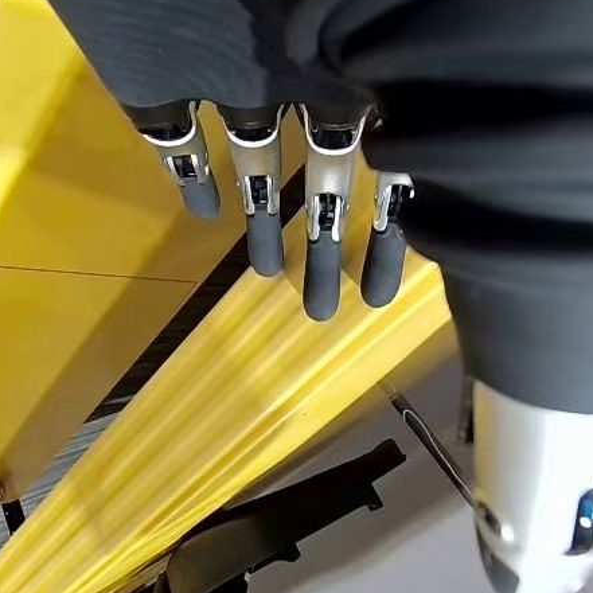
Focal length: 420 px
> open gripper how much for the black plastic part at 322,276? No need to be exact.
Approx. 11 millimetres
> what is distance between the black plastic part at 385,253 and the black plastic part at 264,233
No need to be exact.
Approx. 40 millimetres
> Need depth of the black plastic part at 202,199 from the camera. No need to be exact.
Approx. 140 millimetres
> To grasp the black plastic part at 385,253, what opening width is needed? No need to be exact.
Approx. 10 millimetres
